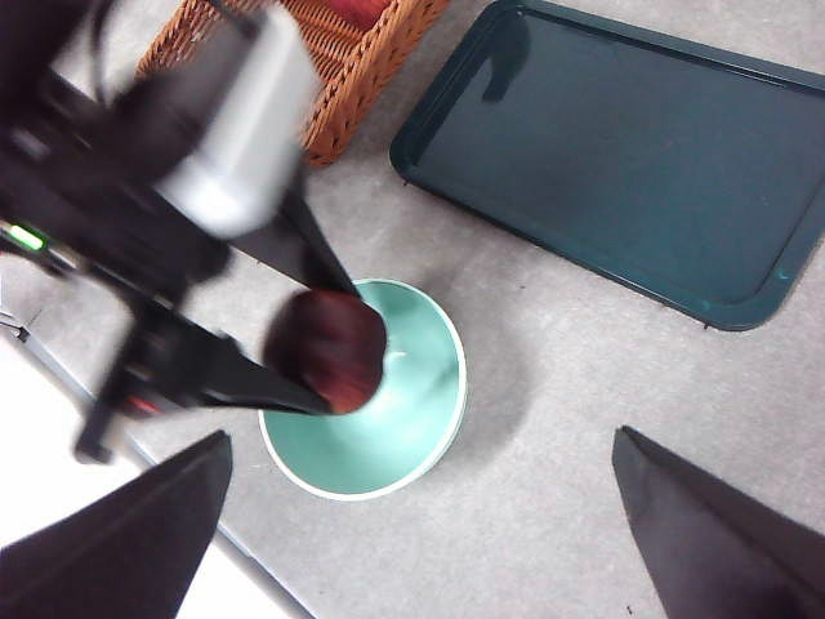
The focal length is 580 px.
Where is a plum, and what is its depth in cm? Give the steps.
Location: (329, 350)
Endpoints: (281, 310), (380, 379)
Span in pixels = sqrt((380 - 281)**2 + (379 - 310)**2) = 121 px
Actual span ~ 5.3 cm
Depth = focal length * actual span / span in pixels = 580 * 5.3 / 121 = 25.4 cm
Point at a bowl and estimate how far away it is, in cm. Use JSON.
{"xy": [401, 427], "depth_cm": 35.0}
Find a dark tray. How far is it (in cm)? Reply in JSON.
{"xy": [619, 155], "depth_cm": 36.6}
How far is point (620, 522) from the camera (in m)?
0.297
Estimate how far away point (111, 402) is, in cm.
19.4
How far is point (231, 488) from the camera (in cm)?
37.2
